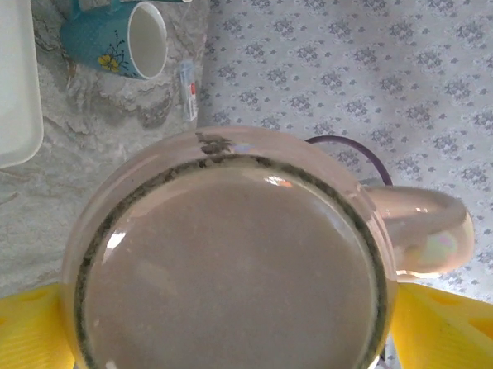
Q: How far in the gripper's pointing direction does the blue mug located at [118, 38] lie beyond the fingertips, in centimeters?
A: 29.6 cm or so.
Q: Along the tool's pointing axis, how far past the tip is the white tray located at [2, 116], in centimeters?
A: 24.7 cm ahead.
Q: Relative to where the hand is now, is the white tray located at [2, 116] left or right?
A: Confirmed: left.
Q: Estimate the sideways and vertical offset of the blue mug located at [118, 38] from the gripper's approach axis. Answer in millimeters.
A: Go 123 mm left and 60 mm up.
